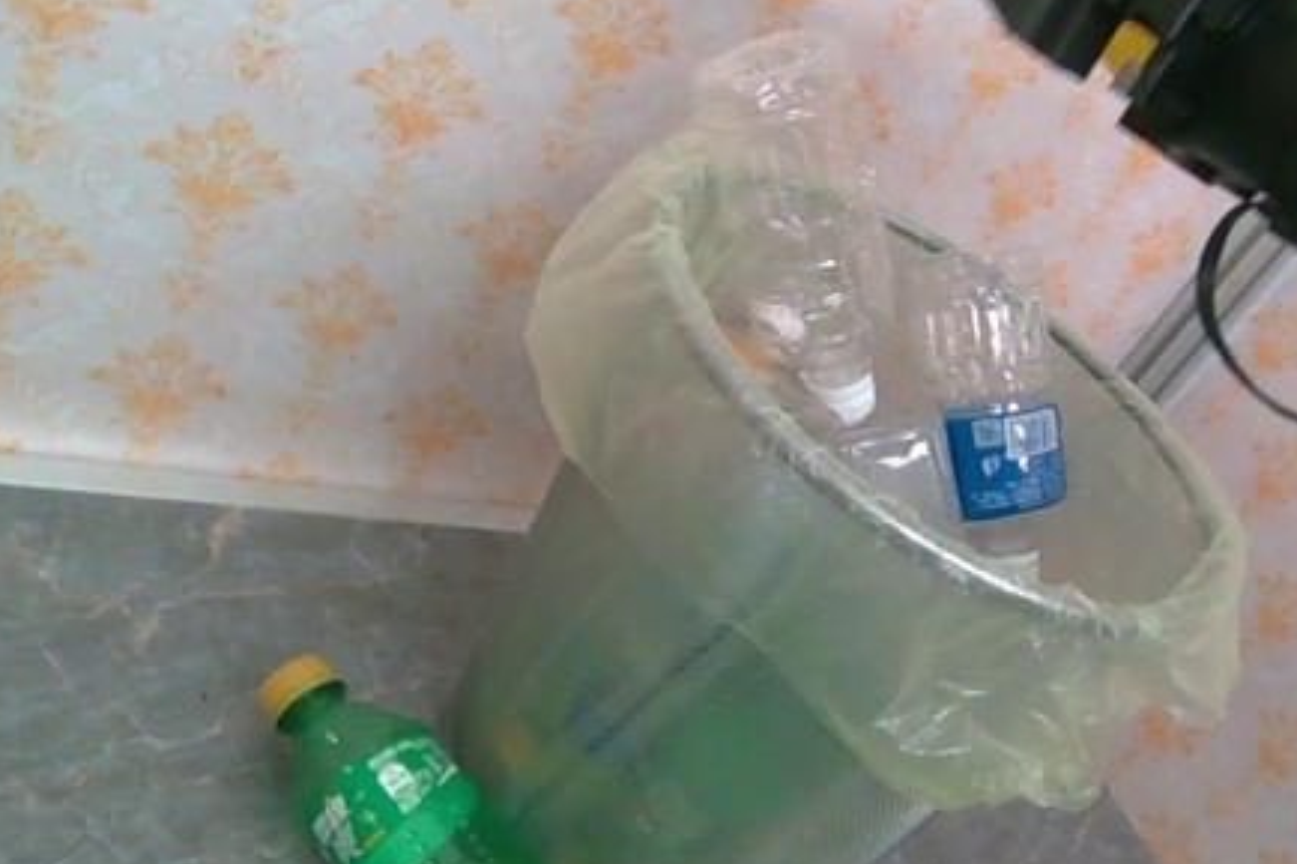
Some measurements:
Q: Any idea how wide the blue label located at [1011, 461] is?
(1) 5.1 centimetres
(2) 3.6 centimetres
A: (1) 5.1 centimetres
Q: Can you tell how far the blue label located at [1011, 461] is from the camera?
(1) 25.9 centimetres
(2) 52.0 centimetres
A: (2) 52.0 centimetres
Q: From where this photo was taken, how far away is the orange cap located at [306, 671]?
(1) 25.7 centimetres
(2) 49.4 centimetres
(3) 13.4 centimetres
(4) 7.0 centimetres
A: (2) 49.4 centimetres
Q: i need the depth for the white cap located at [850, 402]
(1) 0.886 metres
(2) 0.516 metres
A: (2) 0.516 metres
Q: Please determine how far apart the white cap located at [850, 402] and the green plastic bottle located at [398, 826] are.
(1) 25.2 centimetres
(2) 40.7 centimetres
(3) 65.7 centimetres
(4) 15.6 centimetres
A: (1) 25.2 centimetres
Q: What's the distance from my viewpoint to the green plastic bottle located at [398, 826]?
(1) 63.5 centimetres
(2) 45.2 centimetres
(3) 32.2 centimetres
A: (2) 45.2 centimetres
